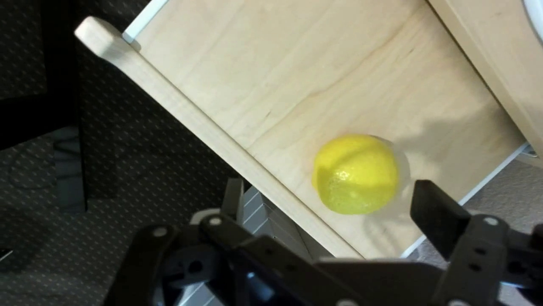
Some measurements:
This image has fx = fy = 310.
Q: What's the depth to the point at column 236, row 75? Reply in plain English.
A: Relative to the camera, the point at column 236, row 75 sits at a depth of 25.8 centimeters.
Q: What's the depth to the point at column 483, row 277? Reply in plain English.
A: Relative to the camera, the point at column 483, row 277 sits at a depth of 8.1 centimeters.
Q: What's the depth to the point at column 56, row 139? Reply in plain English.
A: Relative to the camera, the point at column 56, row 139 sits at a depth of 88.6 centimeters.
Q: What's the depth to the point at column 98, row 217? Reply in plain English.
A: Relative to the camera, the point at column 98, row 217 sits at a depth of 100.2 centimeters.
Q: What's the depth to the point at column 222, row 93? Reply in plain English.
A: Relative to the camera, the point at column 222, row 93 sits at a depth of 26.0 centimeters.
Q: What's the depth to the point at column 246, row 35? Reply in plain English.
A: Relative to the camera, the point at column 246, row 35 sits at a depth of 25.0 centimeters.
